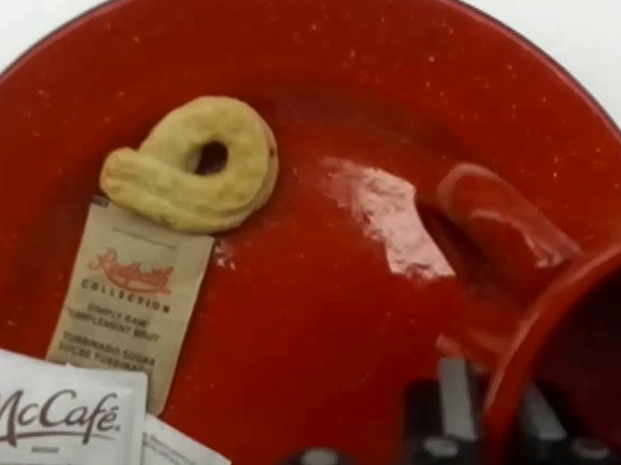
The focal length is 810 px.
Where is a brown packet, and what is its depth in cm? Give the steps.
Location: (129, 310)
Endpoints: (67, 288), (188, 325)
Size in pixels = √((188 − 67)² + (325 − 288)²) = 127 px
Real size ≈ 4.1 cm
Distance = focal length × real size ÷ size in pixels = 810 × 4.1 ÷ 127 = 26.1 cm
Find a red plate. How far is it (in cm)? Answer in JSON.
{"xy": [279, 31], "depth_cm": 25.0}
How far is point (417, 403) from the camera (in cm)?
15.1
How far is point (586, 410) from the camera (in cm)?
22.4
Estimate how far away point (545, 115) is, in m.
0.250
